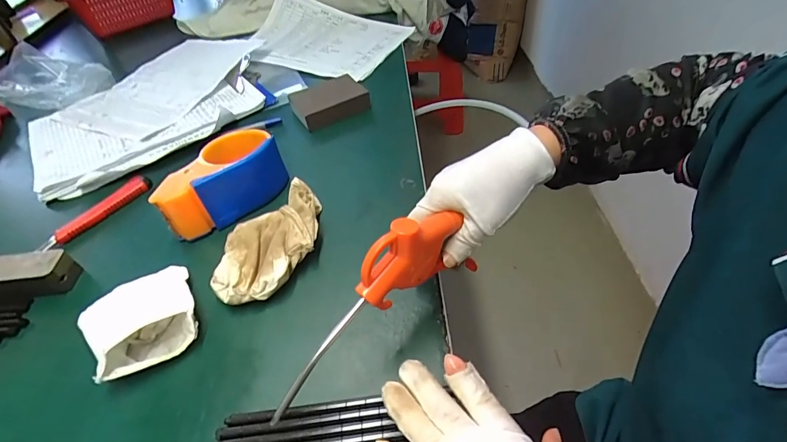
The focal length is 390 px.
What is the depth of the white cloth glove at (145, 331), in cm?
33.4
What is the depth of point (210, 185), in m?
0.392
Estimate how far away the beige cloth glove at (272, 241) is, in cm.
38.0
